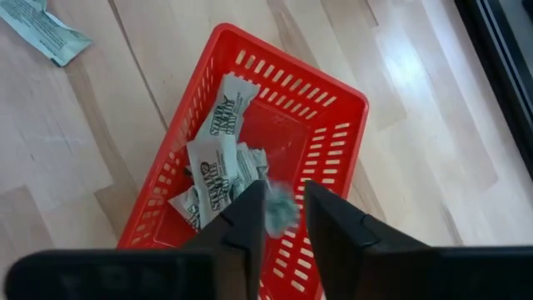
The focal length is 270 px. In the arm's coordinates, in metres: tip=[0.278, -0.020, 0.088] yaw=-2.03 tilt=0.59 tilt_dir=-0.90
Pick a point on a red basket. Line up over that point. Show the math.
Red basket: at (338, 99)
Where the gripper would land: (244, 194)
Offset right in the picture ≈ 0.056 m
Offset up in the picture ≈ 0.065 m
Picture right, in the arm's axes = (cos(yaw), sin(yaw)) = (cos(-2.03), sin(-2.03)) = (-0.443, -0.896)
Picture up, in the arm's axes = (-sin(yaw), cos(yaw)) = (0.896, -0.443)
Move = offset right × picture right + offset up × picture up = 0.056 × (-0.443, -0.896) + 0.065 × (0.896, -0.443) = (0.033, -0.079) m
Goal = tip + move = (0.278, -0.020) + (0.033, -0.079) = (0.311, -0.099) m
Length of the move = √(0.033² + (-0.079)²) = 0.086 m
Lined up before the move (within 0.02 m)? 0.086 ≥ 0.02, so no
